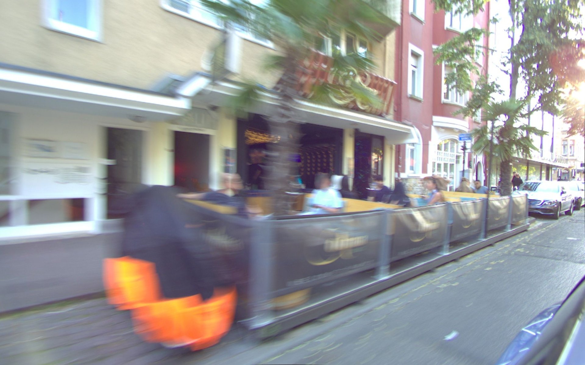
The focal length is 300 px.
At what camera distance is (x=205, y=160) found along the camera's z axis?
847 cm

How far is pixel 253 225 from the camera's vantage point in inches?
282

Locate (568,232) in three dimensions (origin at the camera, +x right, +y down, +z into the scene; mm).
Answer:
(7870, 1443, 8506)

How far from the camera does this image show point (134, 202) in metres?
8.09

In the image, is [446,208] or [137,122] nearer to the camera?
[446,208]

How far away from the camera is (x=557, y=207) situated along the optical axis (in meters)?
11.6

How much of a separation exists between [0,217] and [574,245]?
40.5ft

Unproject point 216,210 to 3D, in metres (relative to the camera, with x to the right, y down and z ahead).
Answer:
(-0.82, 0.34, 3.41)

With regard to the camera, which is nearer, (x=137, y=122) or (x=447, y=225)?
(x=447, y=225)

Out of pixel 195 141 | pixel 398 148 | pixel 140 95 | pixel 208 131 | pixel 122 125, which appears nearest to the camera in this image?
pixel 140 95

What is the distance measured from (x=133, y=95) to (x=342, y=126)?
7.16 m

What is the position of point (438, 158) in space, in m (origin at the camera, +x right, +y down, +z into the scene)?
(7.80, -1.01, 15.69)

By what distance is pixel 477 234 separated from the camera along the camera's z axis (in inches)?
268

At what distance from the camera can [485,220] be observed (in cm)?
649

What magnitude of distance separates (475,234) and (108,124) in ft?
27.0

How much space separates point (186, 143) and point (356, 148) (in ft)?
24.4

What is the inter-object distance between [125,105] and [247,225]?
11.6 ft

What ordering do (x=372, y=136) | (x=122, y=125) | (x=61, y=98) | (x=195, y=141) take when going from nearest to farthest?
(x=61, y=98) → (x=122, y=125) → (x=195, y=141) → (x=372, y=136)

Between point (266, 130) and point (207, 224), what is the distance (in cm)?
441

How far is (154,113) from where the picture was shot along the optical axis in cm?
595

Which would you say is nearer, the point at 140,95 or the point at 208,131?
the point at 140,95

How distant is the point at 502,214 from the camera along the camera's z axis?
7.09 metres

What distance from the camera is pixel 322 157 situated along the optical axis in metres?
15.3
